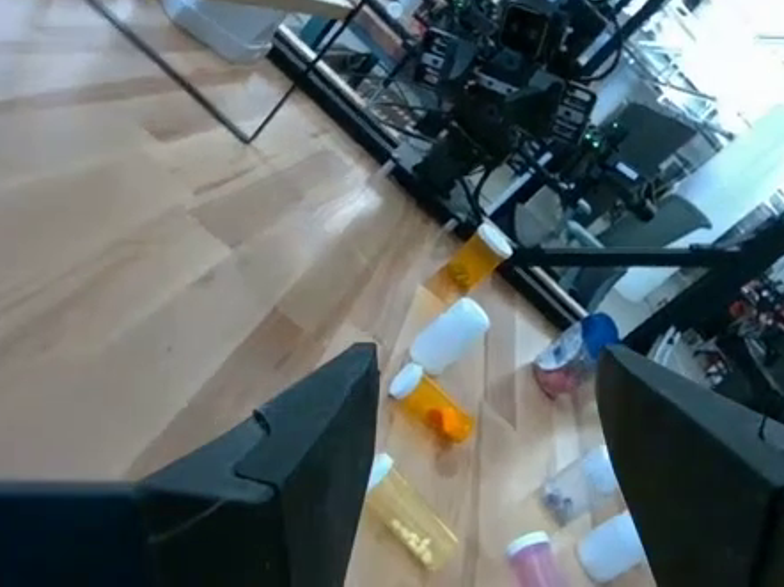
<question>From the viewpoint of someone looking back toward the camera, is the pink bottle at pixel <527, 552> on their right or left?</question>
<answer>Left</answer>
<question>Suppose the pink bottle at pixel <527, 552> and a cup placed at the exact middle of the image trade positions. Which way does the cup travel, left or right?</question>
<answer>Right</answer>
